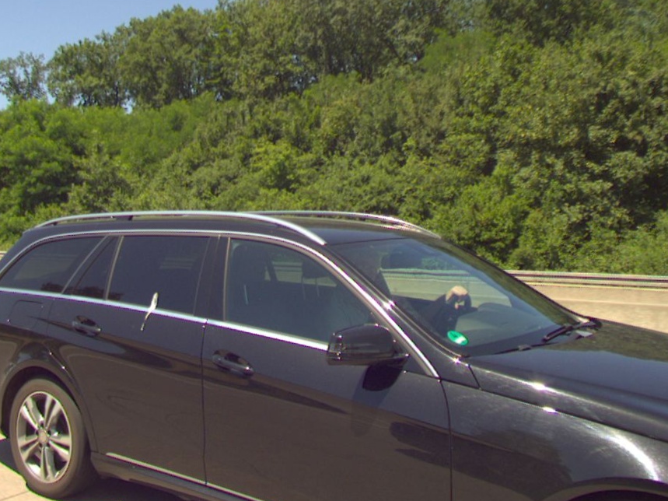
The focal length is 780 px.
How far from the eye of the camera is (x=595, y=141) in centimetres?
3200

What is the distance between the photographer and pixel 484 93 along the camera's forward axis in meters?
36.0

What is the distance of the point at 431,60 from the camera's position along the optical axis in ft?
204

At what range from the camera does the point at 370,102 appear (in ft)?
131

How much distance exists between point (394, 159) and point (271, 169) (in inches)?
225

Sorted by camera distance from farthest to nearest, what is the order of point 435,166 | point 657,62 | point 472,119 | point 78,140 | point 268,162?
point 78,140
point 472,119
point 268,162
point 435,166
point 657,62

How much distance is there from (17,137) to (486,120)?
32.1 m

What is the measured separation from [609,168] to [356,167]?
34.6ft

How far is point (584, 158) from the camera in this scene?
32.2 meters

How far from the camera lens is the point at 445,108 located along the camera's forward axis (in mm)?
39094

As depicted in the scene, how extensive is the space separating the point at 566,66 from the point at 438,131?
19.8ft

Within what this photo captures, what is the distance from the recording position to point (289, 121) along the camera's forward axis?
43.0m

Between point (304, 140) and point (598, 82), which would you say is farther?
point (304, 140)

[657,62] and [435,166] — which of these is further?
[435,166]

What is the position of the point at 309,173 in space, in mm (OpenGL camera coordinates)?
(-1250, 3631, -37704)

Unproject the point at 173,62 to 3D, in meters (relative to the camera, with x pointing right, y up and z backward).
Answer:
(-16.16, 18.54, -76.72)

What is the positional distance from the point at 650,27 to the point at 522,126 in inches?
366

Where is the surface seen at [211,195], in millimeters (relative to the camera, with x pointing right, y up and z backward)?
(-6373, 2778, -39878)

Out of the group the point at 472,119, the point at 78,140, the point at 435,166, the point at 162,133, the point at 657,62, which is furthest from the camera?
the point at 78,140

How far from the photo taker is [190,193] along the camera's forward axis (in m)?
41.4

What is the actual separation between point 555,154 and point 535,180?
1.91 metres

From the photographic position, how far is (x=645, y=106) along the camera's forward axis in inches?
1319

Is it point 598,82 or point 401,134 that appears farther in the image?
point 401,134
